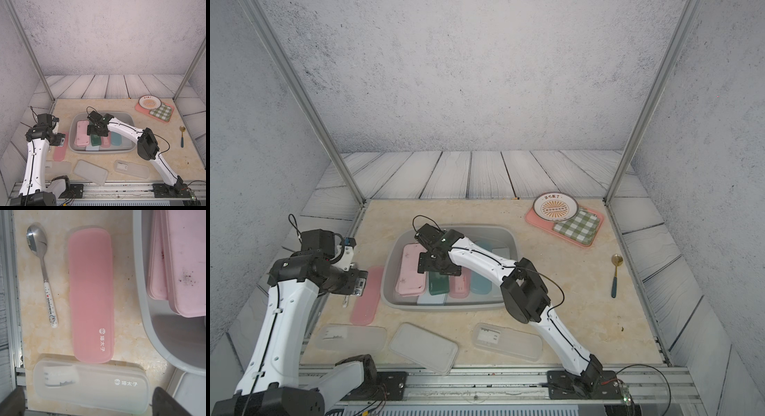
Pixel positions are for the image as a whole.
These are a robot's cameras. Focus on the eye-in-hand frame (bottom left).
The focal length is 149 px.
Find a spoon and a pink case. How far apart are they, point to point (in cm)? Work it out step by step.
Spoon: at (49, 300), depth ≈ 27.8 cm
Pink case: at (90, 295), depth ≈ 25.3 cm
Offset in the image plane ≈ 7.5 cm
Depth offset = 27.8 - 25.3 = 2.5 cm
Straight-line distance = √(offset in the image plane² + depth offset²) = √(7.5² + 2.5²) = 7.9 cm
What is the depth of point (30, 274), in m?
0.289
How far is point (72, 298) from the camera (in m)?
0.262
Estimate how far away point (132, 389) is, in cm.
25.8
